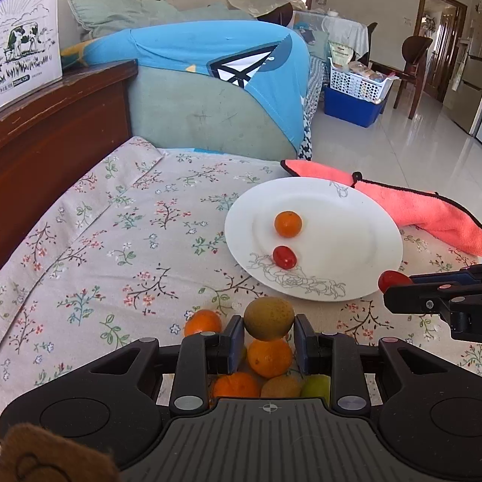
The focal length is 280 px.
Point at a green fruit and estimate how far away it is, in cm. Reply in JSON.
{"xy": [317, 386], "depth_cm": 18.1}
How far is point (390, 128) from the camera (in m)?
1.722
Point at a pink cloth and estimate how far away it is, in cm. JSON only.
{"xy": [433, 212], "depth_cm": 33.7}
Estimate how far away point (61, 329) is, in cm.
20.4
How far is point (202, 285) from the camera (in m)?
0.259
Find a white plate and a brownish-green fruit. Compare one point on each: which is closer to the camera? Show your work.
White plate: at (348, 241), depth ~ 31.7 cm
Brownish-green fruit: at (267, 315), depth ~ 14.7 cm
Compare the depths: 14.7 < 31.7
Closer to the camera: brownish-green fruit
